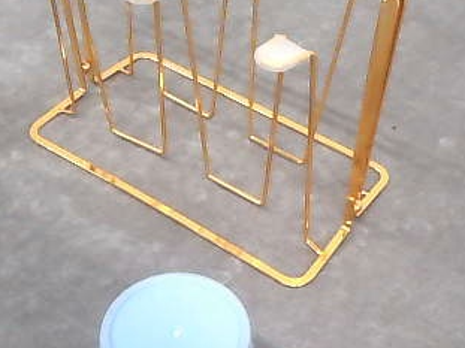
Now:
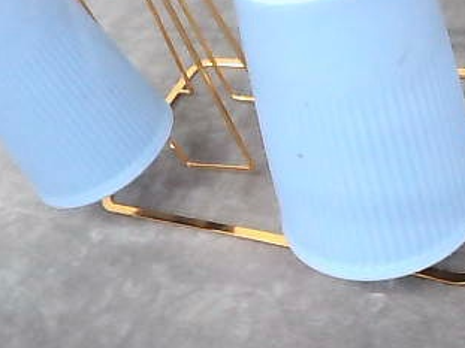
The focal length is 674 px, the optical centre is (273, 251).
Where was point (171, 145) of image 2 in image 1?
[102, 107]
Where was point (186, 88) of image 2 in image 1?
[126, 69]
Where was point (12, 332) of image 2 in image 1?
out of view
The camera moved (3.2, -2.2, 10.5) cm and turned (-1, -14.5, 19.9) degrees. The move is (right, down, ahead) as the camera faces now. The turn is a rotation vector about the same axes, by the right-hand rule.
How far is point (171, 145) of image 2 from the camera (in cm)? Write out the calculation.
Match in image 1: (102, 107)
Lens distortion: small
With the camera's turn undone = (102, 107) rotated by (1, 14.5, -19.9) degrees = (234, 136)
Disparity in x = 234 - 171 = 63 px
Pixels from centre = 234 - 273 = -39 px
Depth = (focal length * move right - pixels from centre * move ahead) / disparity = (674 * 3.2 - (-39) * 10.5) / 63 = (2156.8 - (-409.5)) / 63 = 2566.3 / 63 = 40.7 cm
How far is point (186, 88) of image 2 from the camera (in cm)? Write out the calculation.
Match in image 1: (126, 69)
Lens distortion: small
With the camera's turn undone = (126, 69) rotated by (1, 14.5, -19.9) degrees = (242, 93)
Disparity in x = 242 - 186 = 56 px
Pixels from centre = 242 - 273 = -31 px
Depth = (focal length * move right - pixels from centre * move ahead) / disparity = (674 * 3.2 - (-31) * 10.5) / 56 = (2156.8 - (-325.5)) / 56 = 2482.3 / 56 = 44.3 cm
